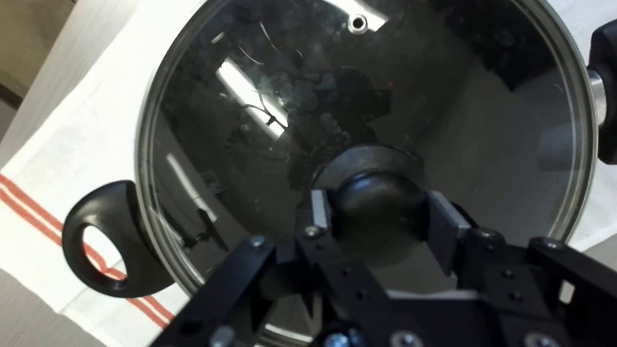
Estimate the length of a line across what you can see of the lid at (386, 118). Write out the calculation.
True span ≈ 25.0 cm
Opposite edges: (138, 155), (587, 90)
Apparent span = √((587 - 138)² + (155 - 90)²) = 454 px
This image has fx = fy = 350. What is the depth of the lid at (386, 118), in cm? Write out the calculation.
Distance = focal length · true span / apparent span = 350 · 25.0 / 454 = 19.3 cm
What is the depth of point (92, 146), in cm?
32.1
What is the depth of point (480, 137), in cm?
19.8
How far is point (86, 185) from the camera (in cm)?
33.6
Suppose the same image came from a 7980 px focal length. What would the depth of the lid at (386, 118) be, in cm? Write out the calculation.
Distance = focal length · true span / apparent span = 7980 · 25.0 / 454 = 439.4 cm
